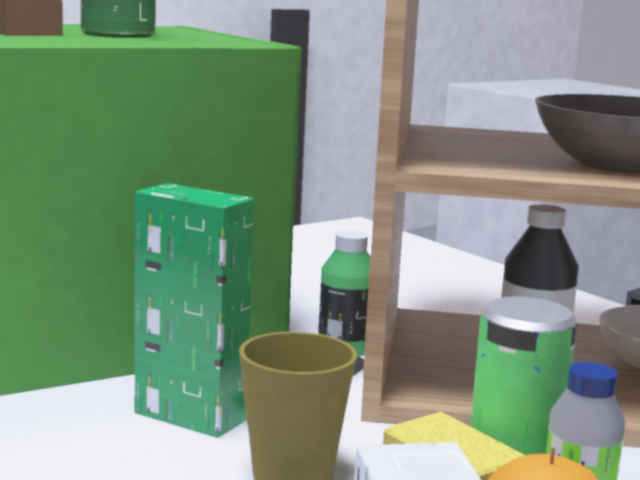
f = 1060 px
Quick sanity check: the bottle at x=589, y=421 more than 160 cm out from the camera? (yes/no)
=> no
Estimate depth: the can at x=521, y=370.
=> approx. 71.8 cm
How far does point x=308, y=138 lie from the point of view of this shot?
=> approx. 453.6 cm
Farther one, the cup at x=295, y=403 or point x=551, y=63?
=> point x=551, y=63
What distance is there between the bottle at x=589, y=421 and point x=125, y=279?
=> approx. 40.3 cm
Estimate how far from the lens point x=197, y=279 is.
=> approx. 77.6 cm
